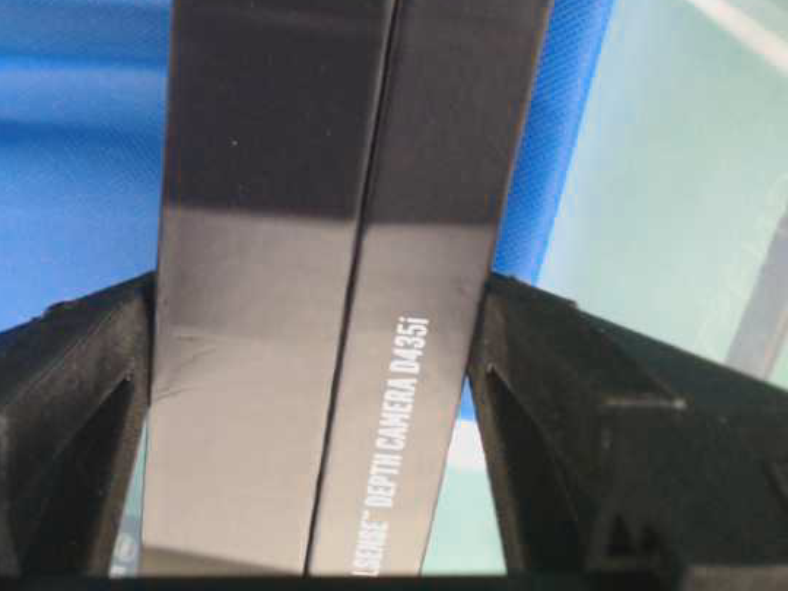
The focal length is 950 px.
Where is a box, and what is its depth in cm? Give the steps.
Location: (336, 241)
Endpoints: (161, 223), (493, 242)
Span in the image = sqrt((493 - 161)^2 + (242 - 223)^2) = 333 px
True span ≈ 4.7 cm
Depth = focal length * true span / span in the image = 950 * 4.7 / 333 = 13.4 cm
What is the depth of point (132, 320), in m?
0.141
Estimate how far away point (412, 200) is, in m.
0.133
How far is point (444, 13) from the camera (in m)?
0.121
